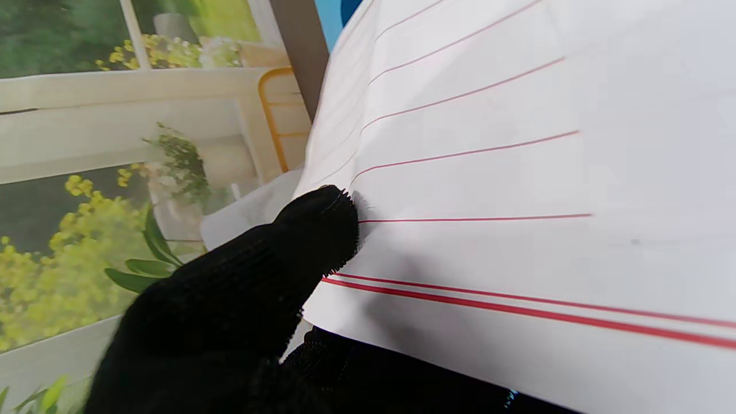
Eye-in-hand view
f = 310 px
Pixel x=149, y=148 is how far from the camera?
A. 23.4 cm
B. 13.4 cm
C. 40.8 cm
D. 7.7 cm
C
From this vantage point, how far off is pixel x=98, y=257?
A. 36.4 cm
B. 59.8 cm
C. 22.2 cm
A
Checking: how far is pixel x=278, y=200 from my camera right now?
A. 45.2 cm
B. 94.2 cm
A
